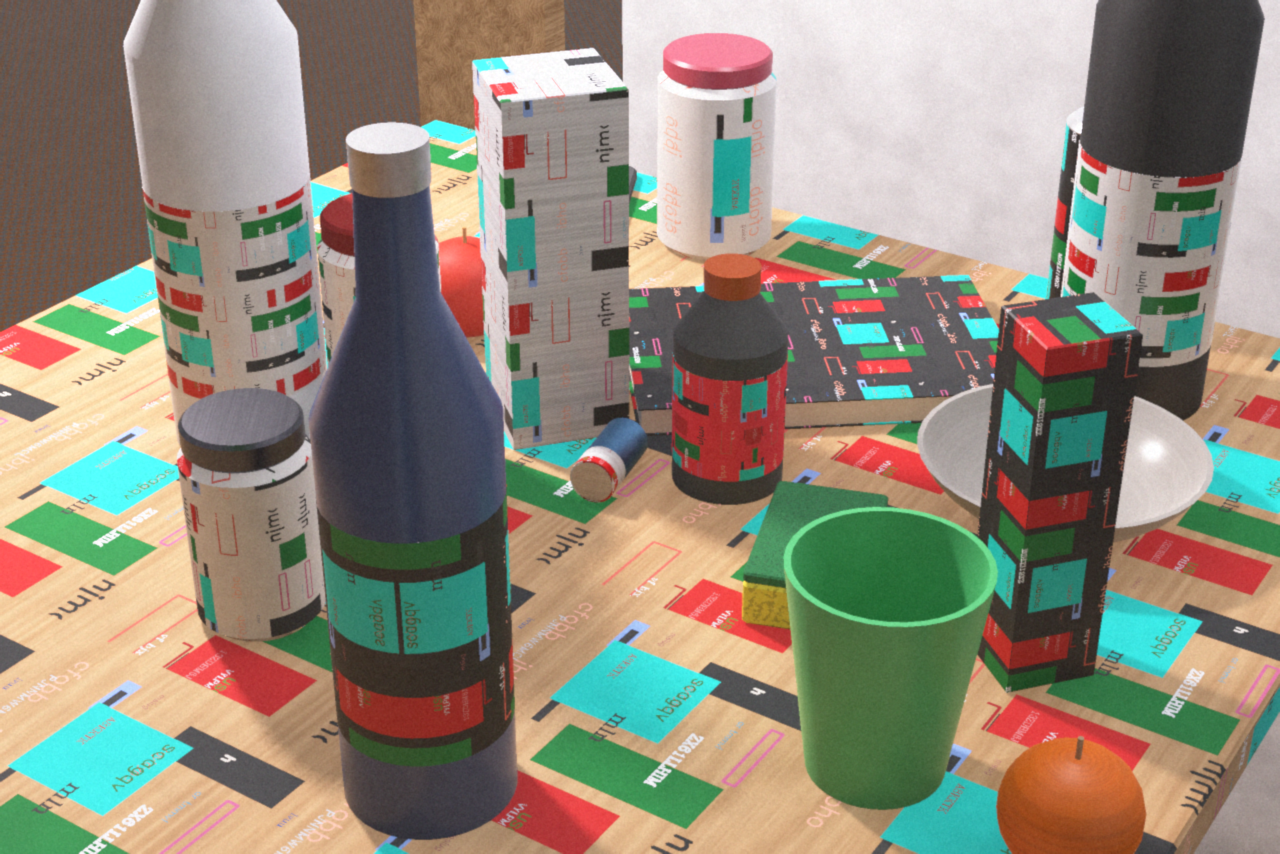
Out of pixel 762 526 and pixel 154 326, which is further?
pixel 154 326

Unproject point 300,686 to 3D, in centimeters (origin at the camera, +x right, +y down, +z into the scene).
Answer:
(-15.9, 12.2, 92.4)

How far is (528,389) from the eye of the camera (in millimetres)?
1094

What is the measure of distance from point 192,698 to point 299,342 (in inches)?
9.28

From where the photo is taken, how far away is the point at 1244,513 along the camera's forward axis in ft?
3.462

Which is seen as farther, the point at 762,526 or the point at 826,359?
the point at 826,359

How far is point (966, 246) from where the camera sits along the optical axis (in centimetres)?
166.0

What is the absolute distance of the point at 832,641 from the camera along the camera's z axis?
802 millimetres

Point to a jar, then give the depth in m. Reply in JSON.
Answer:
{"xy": [250, 514], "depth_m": 0.912}

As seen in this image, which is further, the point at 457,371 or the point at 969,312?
the point at 969,312

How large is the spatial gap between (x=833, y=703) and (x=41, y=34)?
3.748m

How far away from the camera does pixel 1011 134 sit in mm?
1592

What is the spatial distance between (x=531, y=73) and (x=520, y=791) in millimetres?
392

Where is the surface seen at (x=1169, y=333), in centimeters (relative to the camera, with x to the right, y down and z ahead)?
(29.7, -5.2, 110.4)

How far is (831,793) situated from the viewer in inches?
33.68

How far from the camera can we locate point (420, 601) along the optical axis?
77.2 centimetres

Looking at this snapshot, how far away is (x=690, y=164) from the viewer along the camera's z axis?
1290 millimetres

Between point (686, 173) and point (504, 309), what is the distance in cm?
26.3
